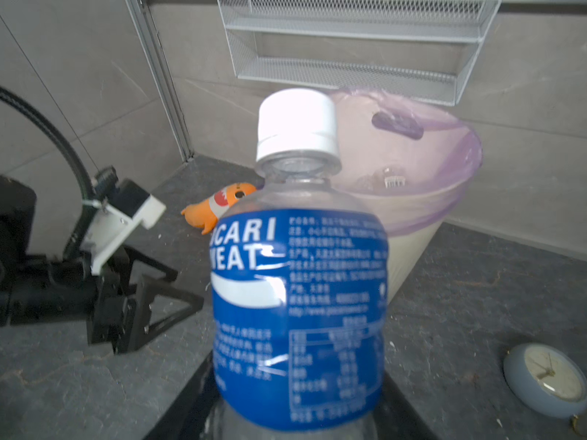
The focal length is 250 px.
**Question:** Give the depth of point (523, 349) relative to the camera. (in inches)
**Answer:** About 14.7 inches.

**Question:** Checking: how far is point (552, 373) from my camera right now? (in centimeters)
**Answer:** About 34.9 centimeters.

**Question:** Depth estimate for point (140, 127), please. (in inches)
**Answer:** About 29.1 inches.

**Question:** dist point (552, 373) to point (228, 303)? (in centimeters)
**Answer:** About 51.1 centimeters.

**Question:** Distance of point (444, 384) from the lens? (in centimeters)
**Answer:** About 38.6 centimeters.

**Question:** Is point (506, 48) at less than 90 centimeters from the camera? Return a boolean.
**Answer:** True

